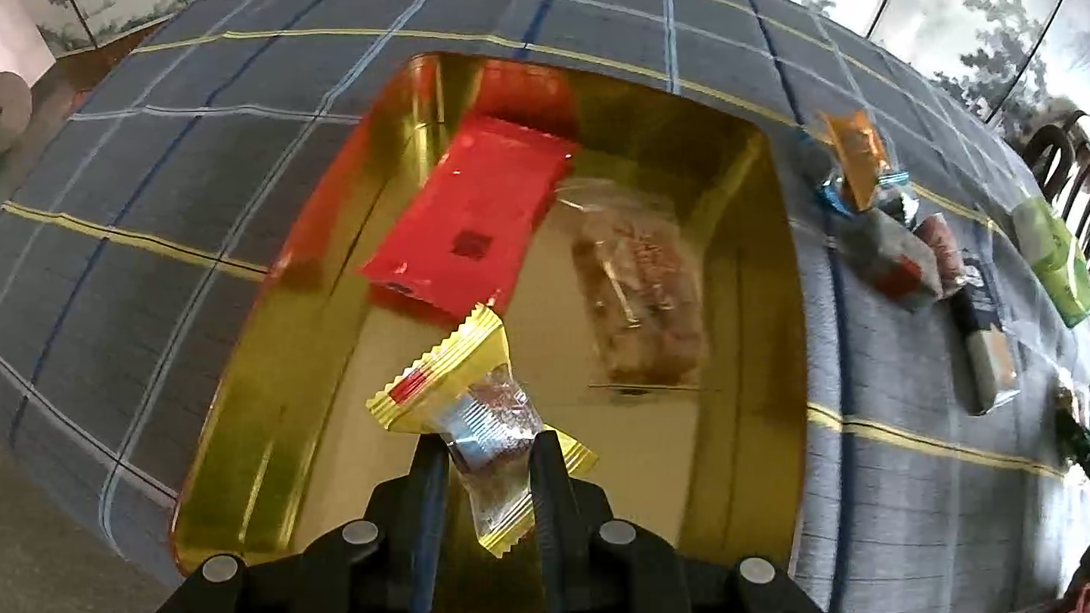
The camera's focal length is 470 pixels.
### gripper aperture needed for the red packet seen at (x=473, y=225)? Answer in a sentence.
I'd put it at 5.3 centimeters.

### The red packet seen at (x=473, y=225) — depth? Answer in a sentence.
The camera is 18.9 centimeters from the red packet seen at (x=473, y=225).

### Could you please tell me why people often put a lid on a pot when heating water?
A lid keeps heat in, so the water boils sooner and uses less energy.

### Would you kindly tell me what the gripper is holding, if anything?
The gripper is holding a small wrapped item with yellow ends and a clear middle.

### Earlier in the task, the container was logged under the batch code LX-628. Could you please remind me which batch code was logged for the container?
LX-628

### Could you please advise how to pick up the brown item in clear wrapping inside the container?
Gently, without crushing it.

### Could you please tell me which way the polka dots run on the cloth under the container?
The cloth doesn't have polka dots; it has a pattern of crossing lines.

